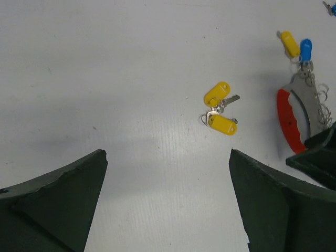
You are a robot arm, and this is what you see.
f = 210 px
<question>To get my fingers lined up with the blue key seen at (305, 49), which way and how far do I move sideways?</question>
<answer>23.7 cm right to line up with the blue key seen at (305, 49).</answer>
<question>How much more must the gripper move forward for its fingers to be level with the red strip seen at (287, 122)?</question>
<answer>Roughly 14.9 cm ahead of the tips.</answer>
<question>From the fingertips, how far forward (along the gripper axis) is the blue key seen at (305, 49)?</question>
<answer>Estimated 25.4 cm.</answer>
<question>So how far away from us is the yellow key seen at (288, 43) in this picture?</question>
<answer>It's 34.7 cm away.</answer>
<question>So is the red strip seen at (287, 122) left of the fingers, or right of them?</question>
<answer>From what I can see, right.</answer>
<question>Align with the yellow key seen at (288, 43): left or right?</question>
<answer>Should be right.</answer>
